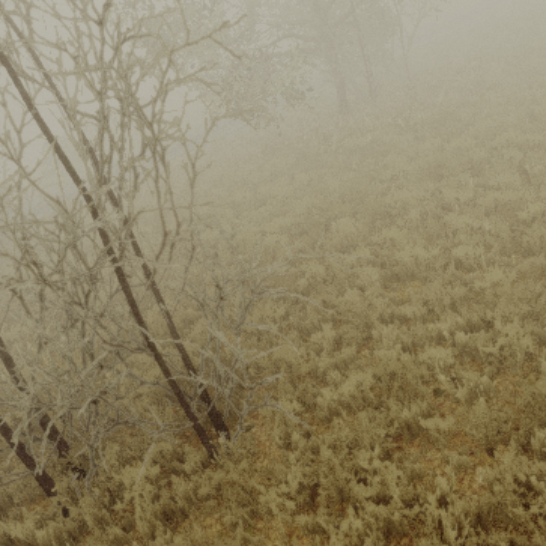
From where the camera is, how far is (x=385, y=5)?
58.6 ft

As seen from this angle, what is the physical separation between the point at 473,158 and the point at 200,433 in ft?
27.5

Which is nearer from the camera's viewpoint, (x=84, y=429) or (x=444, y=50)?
(x=84, y=429)

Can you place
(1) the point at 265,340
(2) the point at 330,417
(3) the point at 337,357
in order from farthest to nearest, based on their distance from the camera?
(1) the point at 265,340 → (3) the point at 337,357 → (2) the point at 330,417

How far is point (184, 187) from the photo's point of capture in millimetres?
16051

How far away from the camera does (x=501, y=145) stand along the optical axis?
445 inches

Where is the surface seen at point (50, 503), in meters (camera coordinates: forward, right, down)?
(5.76, -2.70, 2.74)

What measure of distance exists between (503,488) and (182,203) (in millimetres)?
12913

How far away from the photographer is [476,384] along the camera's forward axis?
5.69 metres

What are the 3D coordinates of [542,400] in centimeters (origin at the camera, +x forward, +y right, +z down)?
(491, 243, 114)

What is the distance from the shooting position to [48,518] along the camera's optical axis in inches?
230

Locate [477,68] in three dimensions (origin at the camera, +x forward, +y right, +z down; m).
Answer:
(16.60, 6.78, -6.97)

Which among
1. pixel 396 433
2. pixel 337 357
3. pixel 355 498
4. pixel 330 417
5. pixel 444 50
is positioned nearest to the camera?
pixel 355 498

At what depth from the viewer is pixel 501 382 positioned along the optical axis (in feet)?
19.3

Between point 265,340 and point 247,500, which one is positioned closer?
point 247,500

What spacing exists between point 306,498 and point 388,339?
2.39 m

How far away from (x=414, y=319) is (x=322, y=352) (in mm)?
1355

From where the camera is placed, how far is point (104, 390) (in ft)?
14.0

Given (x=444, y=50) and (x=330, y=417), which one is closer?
(x=330, y=417)

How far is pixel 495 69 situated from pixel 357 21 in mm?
4844

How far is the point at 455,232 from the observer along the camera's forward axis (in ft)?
28.8

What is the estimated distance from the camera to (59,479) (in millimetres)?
5879

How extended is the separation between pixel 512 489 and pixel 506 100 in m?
12.1
